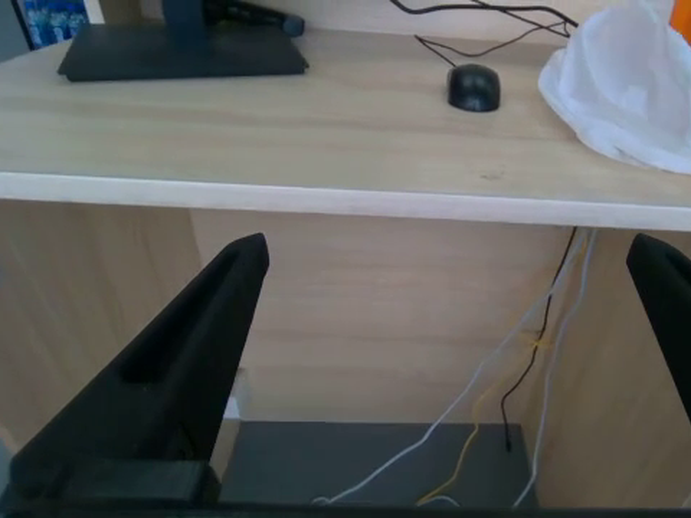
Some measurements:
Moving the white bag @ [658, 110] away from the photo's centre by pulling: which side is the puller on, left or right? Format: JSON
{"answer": "right"}
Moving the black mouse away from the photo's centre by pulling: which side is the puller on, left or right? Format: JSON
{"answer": "right"}
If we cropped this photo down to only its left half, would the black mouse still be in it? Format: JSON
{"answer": "no"}
